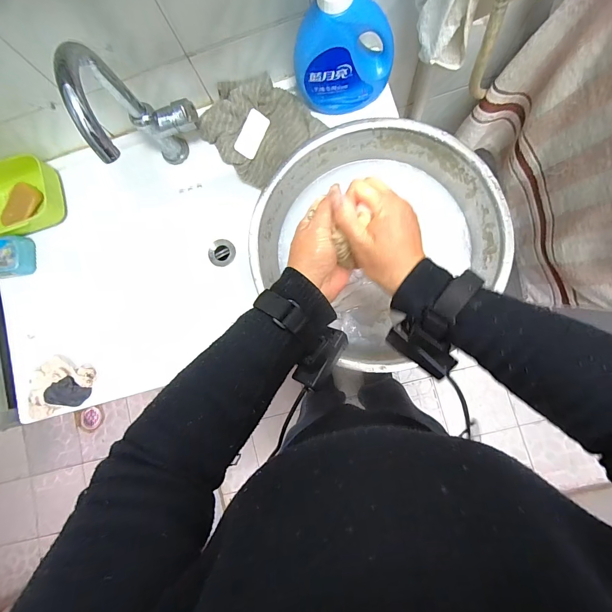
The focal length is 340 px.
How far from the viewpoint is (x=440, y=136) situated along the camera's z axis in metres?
0.483

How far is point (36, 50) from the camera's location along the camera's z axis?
17.79 inches

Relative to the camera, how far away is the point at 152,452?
0.825ft

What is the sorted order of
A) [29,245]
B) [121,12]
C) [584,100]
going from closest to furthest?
[121,12]
[584,100]
[29,245]

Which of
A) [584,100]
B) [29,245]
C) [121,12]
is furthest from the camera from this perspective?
[29,245]

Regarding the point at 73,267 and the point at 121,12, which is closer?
the point at 121,12

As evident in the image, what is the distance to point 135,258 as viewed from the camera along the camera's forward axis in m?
0.709

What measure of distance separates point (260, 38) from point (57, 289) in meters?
0.585

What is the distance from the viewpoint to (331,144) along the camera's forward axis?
0.515 meters

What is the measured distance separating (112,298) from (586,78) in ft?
2.959

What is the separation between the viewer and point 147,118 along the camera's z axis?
0.522 m

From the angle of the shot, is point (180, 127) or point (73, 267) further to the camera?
point (73, 267)

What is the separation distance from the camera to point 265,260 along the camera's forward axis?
513 millimetres

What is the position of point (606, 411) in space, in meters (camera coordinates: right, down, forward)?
(0.205, 0.072, 0.232)

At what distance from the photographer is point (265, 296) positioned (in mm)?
333

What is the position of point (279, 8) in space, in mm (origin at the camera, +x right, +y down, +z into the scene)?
(-38, -425, 485)

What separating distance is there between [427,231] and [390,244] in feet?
0.879

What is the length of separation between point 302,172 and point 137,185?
0.356m

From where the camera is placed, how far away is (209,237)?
2.418 ft

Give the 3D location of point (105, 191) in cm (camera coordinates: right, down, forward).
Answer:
(-38.9, -22.3, 65.7)

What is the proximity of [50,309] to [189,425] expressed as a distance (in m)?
0.580

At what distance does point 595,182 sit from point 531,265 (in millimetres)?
258

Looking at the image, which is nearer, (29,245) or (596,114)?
(596,114)
